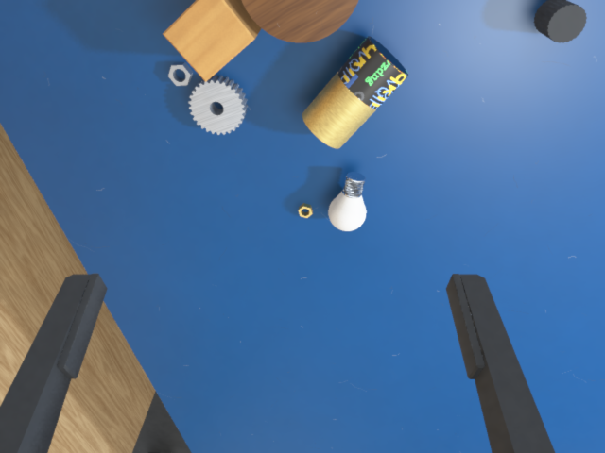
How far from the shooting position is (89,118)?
317mm

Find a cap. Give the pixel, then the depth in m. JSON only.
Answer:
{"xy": [560, 20], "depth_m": 0.242}

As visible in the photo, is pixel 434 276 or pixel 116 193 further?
pixel 434 276

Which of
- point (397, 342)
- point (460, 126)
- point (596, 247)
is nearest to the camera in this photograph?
point (460, 126)

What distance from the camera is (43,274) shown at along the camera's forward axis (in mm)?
732

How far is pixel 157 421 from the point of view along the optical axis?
2.250 m

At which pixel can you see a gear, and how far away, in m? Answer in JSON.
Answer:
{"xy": [225, 97], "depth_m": 0.289}

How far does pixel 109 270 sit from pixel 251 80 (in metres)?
0.221

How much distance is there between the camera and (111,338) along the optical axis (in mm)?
899

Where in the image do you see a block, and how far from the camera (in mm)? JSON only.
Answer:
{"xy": [212, 34], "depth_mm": 232}

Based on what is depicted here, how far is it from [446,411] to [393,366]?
0.315ft

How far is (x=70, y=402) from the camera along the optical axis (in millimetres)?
766

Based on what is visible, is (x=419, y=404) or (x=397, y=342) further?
(x=419, y=404)

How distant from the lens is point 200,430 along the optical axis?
546 millimetres

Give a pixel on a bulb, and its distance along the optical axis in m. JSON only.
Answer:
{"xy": [349, 204], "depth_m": 0.317}

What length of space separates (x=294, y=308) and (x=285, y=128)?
0.574 ft

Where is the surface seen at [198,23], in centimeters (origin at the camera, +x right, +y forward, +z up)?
(-5.3, 22.9, 10.4)

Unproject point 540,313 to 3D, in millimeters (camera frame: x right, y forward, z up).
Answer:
(209, 396, -77)

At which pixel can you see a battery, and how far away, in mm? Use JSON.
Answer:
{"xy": [354, 93], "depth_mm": 261}

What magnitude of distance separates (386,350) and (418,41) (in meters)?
0.286

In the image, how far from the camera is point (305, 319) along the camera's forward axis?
16.56 inches

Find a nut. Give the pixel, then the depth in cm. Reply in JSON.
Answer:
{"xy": [178, 79], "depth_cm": 29.2}

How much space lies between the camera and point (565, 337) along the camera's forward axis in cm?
41.1
